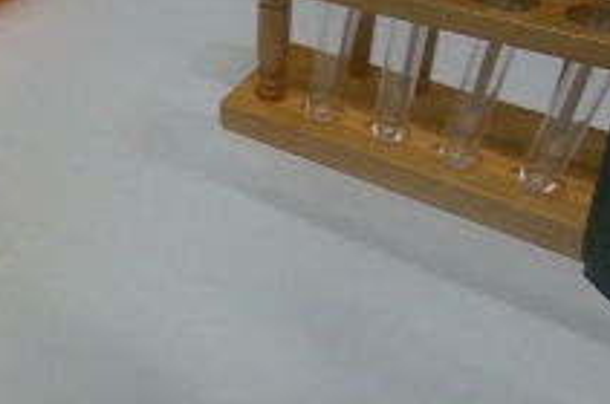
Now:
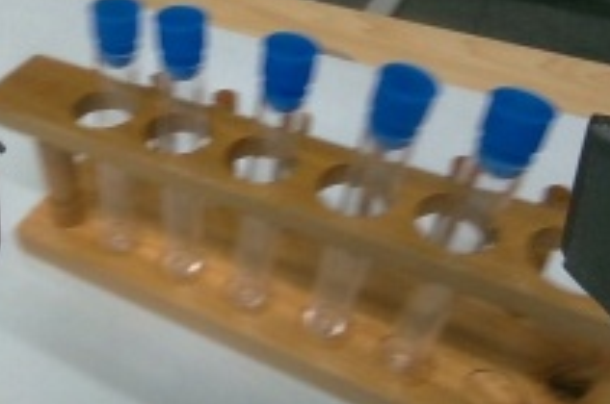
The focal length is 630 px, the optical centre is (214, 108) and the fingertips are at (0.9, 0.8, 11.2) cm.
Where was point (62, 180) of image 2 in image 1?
[276, 49]
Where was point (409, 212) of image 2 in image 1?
out of view
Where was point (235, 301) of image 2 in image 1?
[445, 162]
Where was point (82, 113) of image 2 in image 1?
out of view
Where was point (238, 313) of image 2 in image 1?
[449, 170]
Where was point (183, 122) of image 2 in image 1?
out of view
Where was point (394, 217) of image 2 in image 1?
out of view
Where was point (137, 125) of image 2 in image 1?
out of view
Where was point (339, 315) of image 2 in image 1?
[549, 178]
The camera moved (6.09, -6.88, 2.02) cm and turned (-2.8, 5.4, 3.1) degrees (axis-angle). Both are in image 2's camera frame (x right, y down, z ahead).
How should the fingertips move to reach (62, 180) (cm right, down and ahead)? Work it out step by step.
Match in image 1: (276, 49)
Lens distortion: small
Corrected for the turn = (276, 49) rotated by (2.8, -5.4, -3.1) degrees = (213, 16)
Shift in y = 16 − 180 = -164 px
Pixels from centre = 16 − 108 = -92 px
Depth = (focal length × move down − pixels from centre × move ahead) ÷ shift = (630 × (-6.88) − (-92) × 2.02) ÷ (-164) = (-4334.4 − (-185.84)) ÷ (-164) = -4148.56 ÷ (-164) = 25.3 cm
Right of the camera = (x − centre x) × depth ÷ focal length = (62 − 214) × 25.3 ÷ 630 = -6.1 cm
Down from the camera = (y − centre y) × depth ÷ focal length = (180 − 108) × 25.3 ÷ 630 = 2.9 cm
Offset = (right, down, depth) − fingertips = (-6.1, 2.9, 25.3) − (0.9, 0.8, 11.2) = (-7.0, 2.1, 14.1) cm
Would closing now pinch that exact spot? no
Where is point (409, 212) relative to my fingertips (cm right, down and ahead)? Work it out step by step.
Match in image 1: out of view, so can't triangulate
Estimated depth ≈ 18.0 cm
Right of the camera = (x − centre x) × depth ÷ focal length = (409 − 214) × 18.0 ÷ 630 = 5.6 cm
Down from the camera = (y − centre y) × depth ÷ focal length = (212 − 108) × 18.0 ÷ 630 = 3.0 cm
Offset = (right, down, depth) − fingertips = (5.6, 3.0, 18.0) − (0.9, 0.8, 11.2) = (4.7, 2.2, 6.8) cm
Would closing now pinch that exact spot? no
